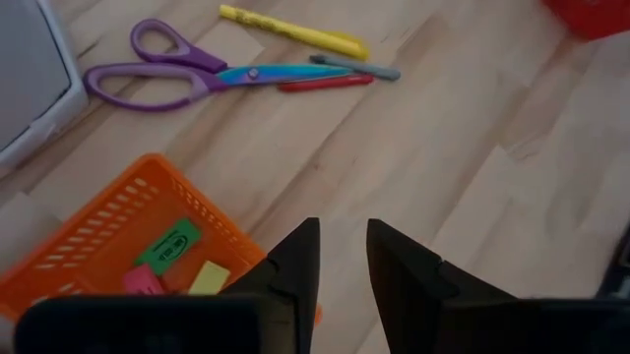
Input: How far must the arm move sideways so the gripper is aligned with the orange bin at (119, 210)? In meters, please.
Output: That's 0.141 meters left.
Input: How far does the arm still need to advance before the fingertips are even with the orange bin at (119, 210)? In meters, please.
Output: I'd say 0.093 meters.
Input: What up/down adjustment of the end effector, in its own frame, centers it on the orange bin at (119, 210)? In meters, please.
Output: Go 0.036 meters down.
